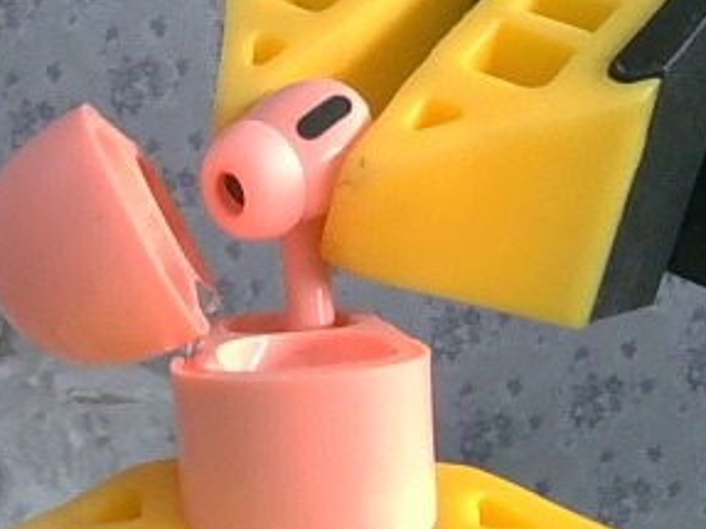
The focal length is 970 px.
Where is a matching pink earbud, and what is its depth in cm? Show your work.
Position in the image: (269, 173)
Opposite edges: (201, 185), (325, 206)
Span in pixels = √((325 − 201)² + (206 − 185)²) = 126 px
Actual span ≈ 1.4 cm
Distance = focal length × actual span / span in pixels = 970 × 1.4 / 126 = 10.8 cm
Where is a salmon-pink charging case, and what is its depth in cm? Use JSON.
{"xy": [308, 439], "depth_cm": 7.0}
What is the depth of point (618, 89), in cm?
10.7
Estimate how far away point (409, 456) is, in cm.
7.4
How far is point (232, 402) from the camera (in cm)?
7.1
